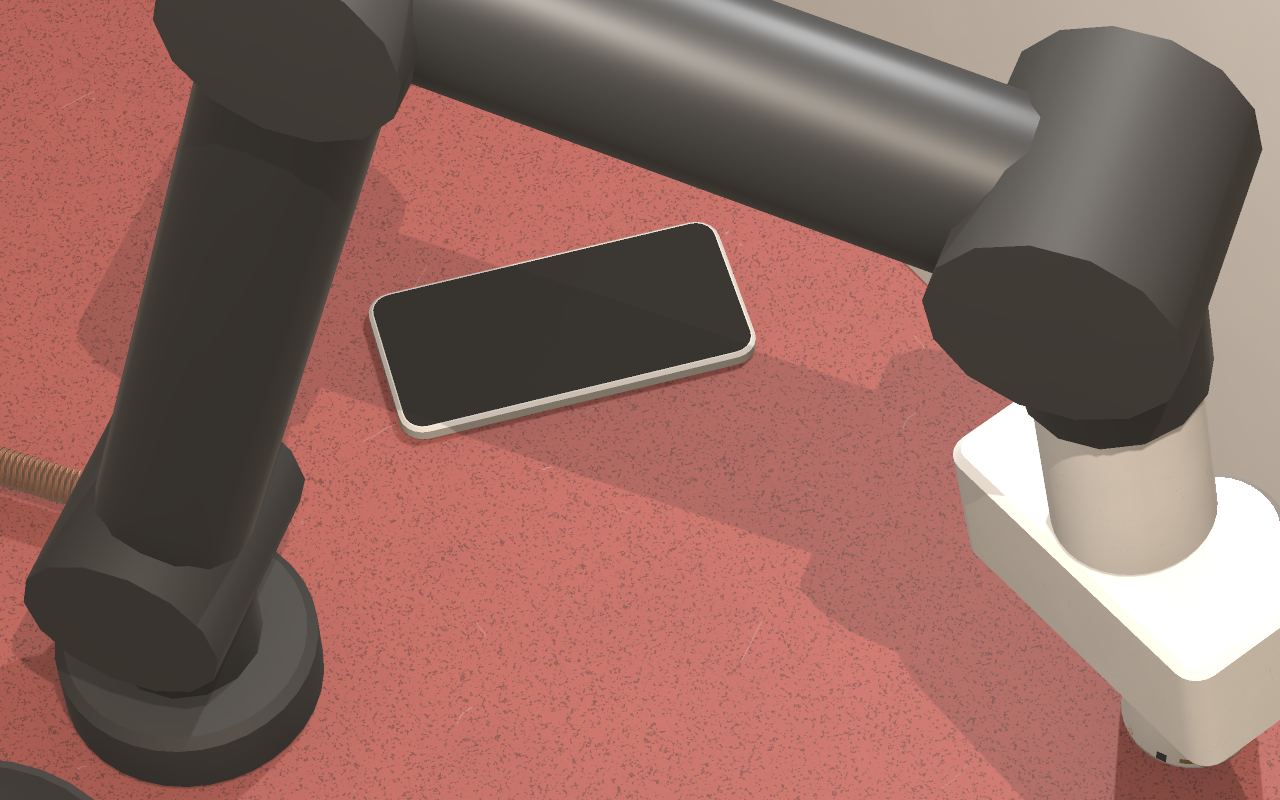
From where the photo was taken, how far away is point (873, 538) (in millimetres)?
1674

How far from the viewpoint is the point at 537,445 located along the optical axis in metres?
1.705

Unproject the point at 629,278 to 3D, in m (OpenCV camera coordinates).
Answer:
(-0.004, -0.051, 1.743)

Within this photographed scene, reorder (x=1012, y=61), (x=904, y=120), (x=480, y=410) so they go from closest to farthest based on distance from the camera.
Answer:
(x=904, y=120) → (x=480, y=410) → (x=1012, y=61)

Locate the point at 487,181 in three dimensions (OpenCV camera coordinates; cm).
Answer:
(-6.6, -9.5, 178.6)

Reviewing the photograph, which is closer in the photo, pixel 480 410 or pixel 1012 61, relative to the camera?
pixel 480 410

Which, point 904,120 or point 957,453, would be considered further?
point 957,453

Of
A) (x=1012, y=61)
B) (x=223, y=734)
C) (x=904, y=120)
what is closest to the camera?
(x=904, y=120)

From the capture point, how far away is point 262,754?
5.278ft

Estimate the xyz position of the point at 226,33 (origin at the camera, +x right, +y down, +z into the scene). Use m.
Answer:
(-0.122, -0.108, 1.213)

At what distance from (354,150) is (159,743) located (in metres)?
0.377

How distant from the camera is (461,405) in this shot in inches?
67.20

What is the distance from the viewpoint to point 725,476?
1693 millimetres

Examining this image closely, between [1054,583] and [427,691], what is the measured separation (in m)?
0.377

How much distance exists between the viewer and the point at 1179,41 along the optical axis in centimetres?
177.9

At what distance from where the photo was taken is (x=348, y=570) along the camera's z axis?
167.1 cm

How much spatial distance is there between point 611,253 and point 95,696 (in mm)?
307

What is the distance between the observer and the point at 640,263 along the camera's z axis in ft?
5.733

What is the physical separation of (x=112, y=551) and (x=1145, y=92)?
1.605 feet

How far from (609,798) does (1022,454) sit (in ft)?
1.068

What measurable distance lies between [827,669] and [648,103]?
48.7cm

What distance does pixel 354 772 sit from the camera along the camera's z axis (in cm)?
161.6
